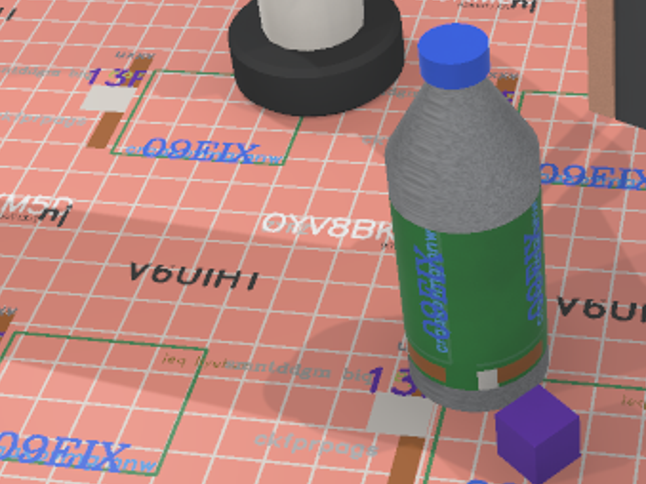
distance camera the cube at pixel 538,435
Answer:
0.757m
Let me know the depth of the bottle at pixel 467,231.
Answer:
0.733m
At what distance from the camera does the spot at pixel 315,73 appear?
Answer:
0.972m
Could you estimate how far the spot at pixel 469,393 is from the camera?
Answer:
0.800m
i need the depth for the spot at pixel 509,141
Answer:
0.724m
